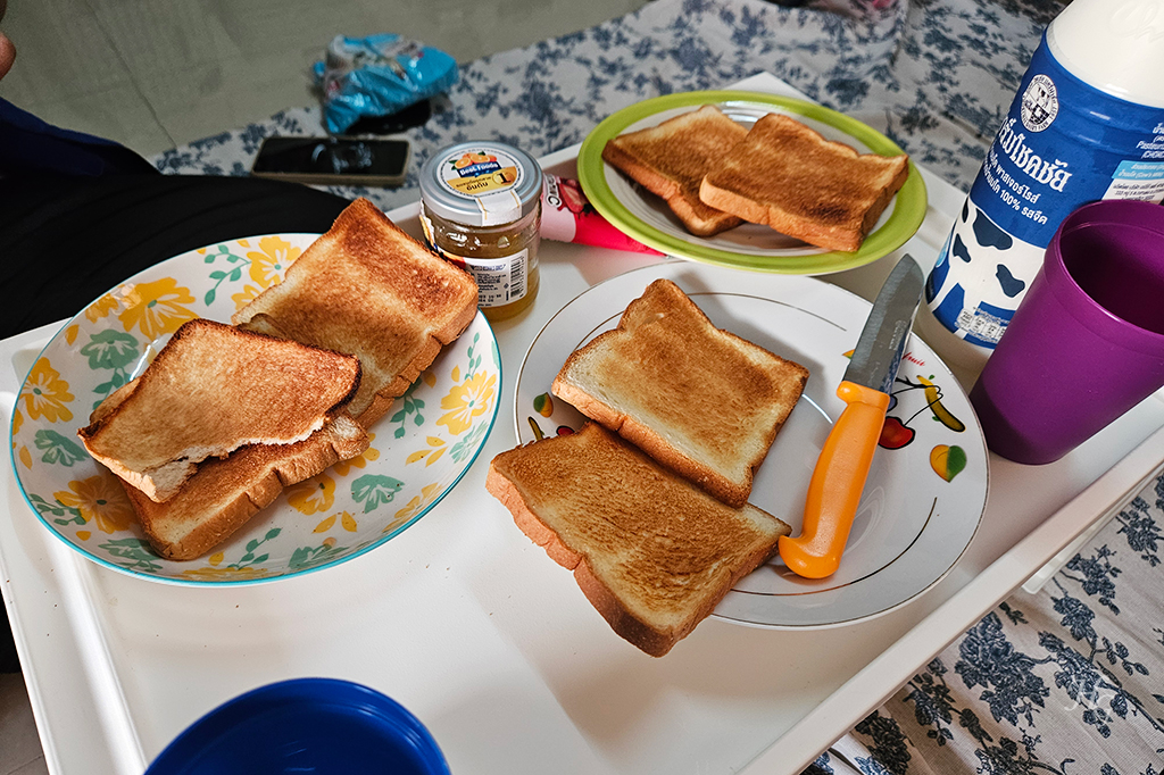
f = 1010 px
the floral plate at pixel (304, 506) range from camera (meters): 0.494
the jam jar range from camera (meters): 0.518
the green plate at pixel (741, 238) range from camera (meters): 0.645
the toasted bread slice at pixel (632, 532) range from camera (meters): 0.471
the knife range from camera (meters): 0.480
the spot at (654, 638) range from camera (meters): 0.433
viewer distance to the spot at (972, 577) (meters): 0.495
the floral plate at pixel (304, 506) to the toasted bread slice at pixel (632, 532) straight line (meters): 0.161
